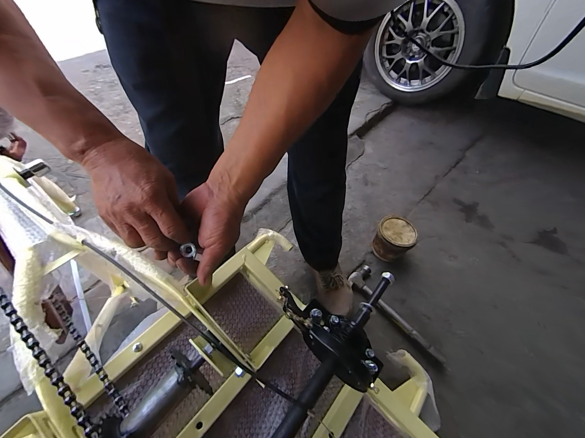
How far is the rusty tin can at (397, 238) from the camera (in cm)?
84.3
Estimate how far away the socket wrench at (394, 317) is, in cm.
74.5
